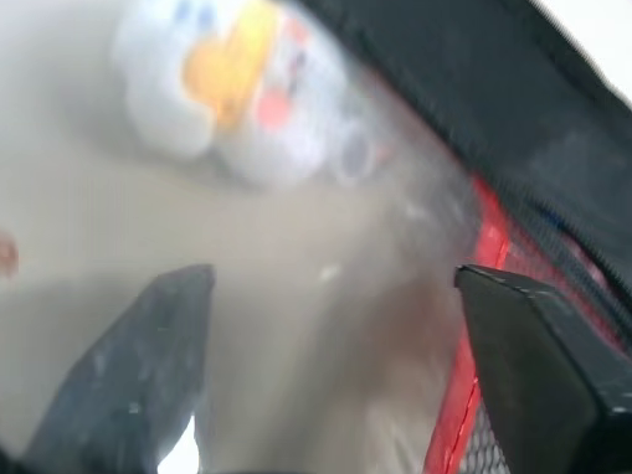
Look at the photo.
<question>Estimate the distance between the camera and pixel 496,289.</question>
<answer>8.9 centimetres.</answer>
<question>Quick one: pixel 499,282 nearer the lens than pixel 585,362? Write 1 for yes and 0 for no.</question>
<answer>0</answer>
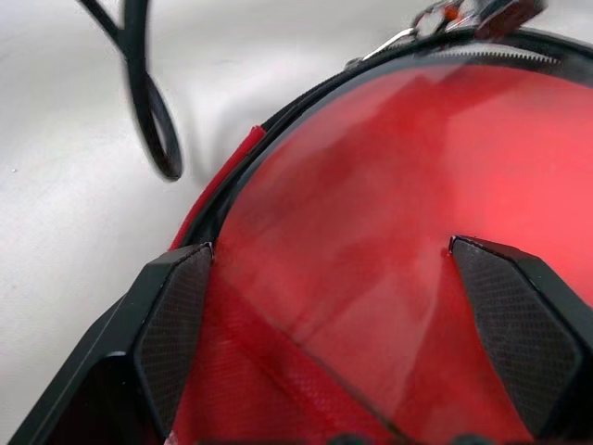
<question>Estimate the distance between the camera and pixel 124,397.</question>
<answer>6.1 centimetres.</answer>
<question>Quick one: pixel 285,59 nearer the lens than pixel 544,268? Write 1 for yes and 0 for no.</question>
<answer>0</answer>
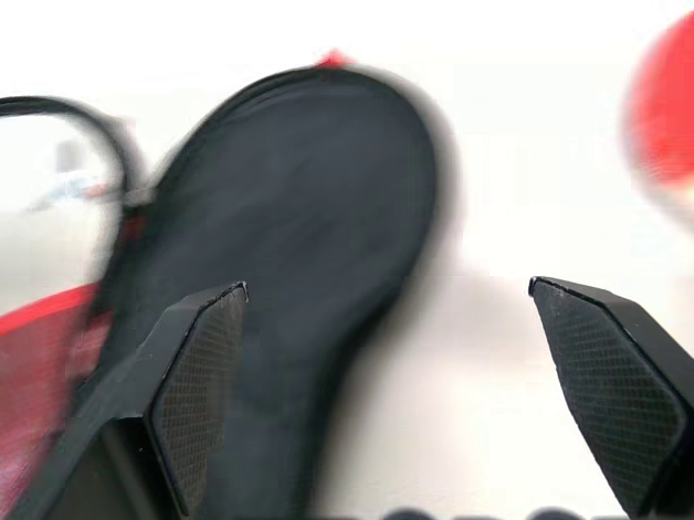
<question>Estimate the distance between the camera and pixel 616,322.</question>
<answer>7.4 centimetres.</answer>
<question>Quick one: pixel 111,276 nearer the lens than pixel 639,382? Write 1 for yes and 0 for no.</question>
<answer>0</answer>
